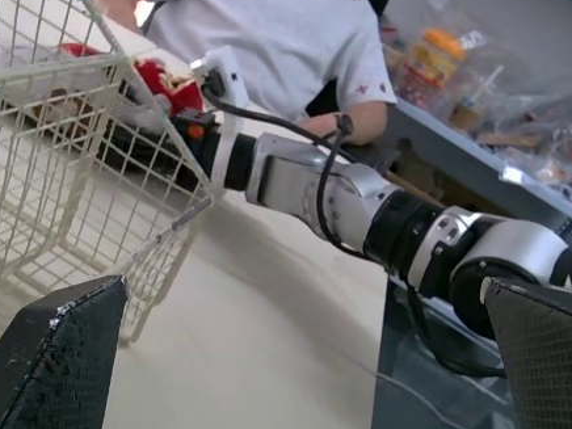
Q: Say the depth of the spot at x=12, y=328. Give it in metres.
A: It's about 0.069 m away.
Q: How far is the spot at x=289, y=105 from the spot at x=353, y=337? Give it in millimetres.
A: Estimated: 813 mm.
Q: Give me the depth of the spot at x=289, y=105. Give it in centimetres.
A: Roughly 114.9 cm from the viewpoint.
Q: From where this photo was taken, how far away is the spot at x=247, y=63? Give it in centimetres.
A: Looks like 108.5 cm.
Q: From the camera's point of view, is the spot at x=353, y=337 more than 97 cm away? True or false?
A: False.
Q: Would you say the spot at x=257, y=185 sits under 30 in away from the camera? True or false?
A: True.
